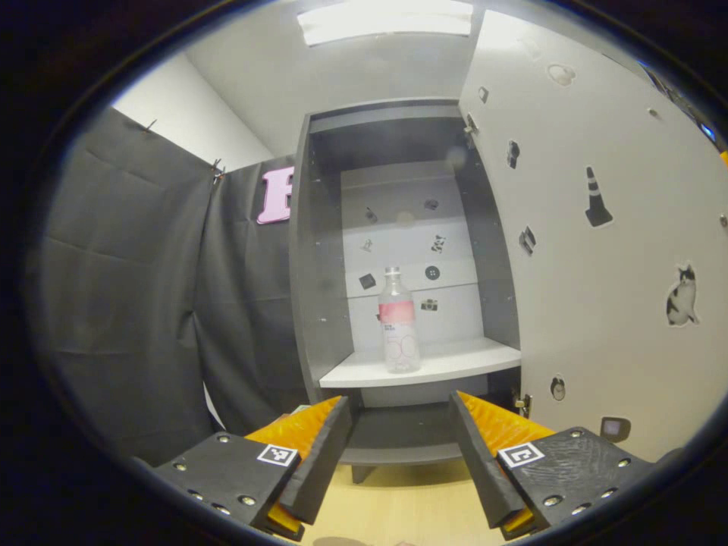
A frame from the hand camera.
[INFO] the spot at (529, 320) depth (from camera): 11.7 inches
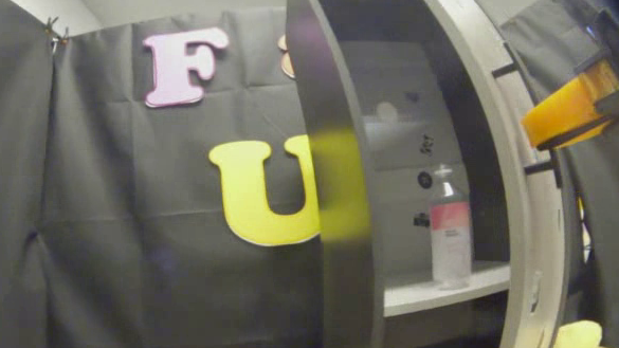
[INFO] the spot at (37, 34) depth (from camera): 34.3 inches
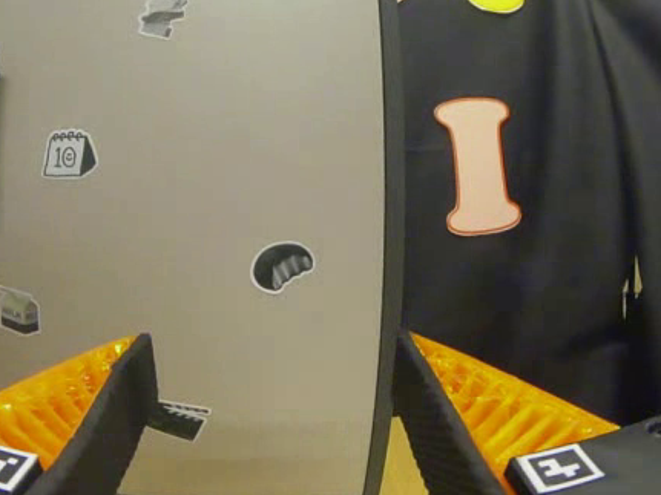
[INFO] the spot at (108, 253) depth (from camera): 13.8 inches
